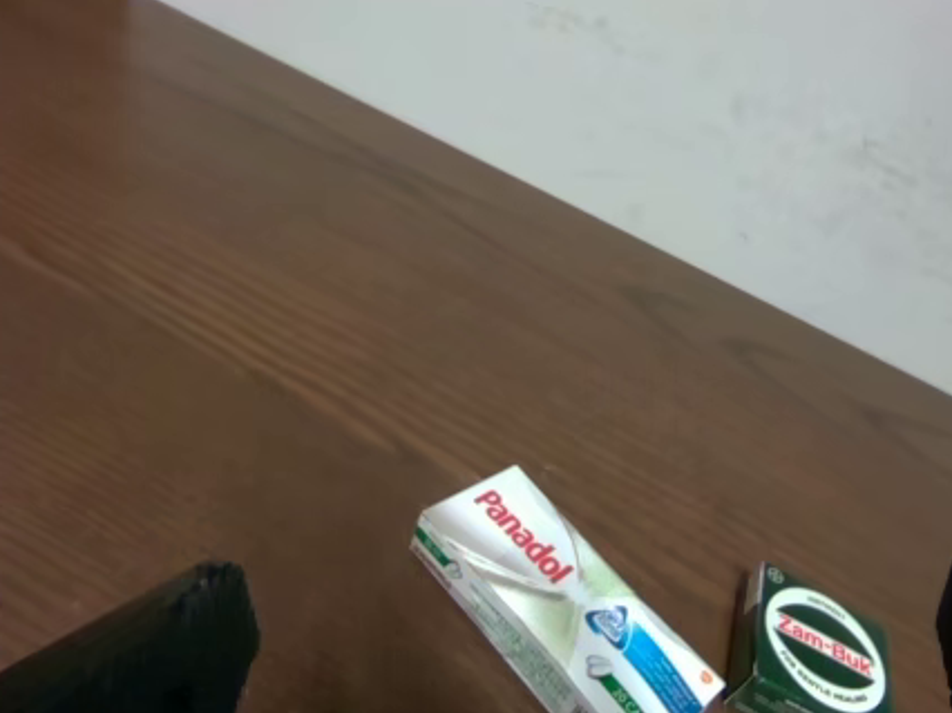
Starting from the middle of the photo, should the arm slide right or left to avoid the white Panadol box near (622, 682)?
Left.
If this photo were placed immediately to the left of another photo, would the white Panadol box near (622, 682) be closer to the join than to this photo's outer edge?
Yes.
